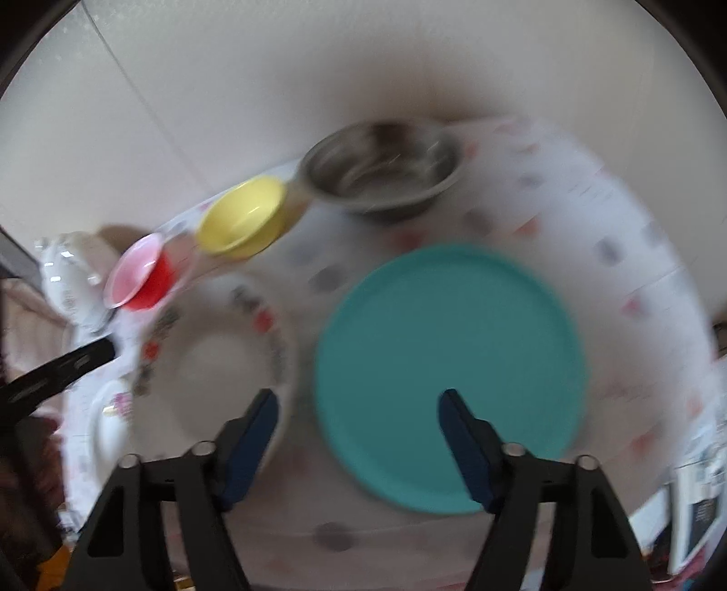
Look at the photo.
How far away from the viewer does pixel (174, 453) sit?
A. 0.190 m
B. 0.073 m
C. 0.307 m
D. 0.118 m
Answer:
A
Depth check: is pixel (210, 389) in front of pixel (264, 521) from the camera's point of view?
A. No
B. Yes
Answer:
A
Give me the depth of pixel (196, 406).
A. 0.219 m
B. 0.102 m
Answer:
A
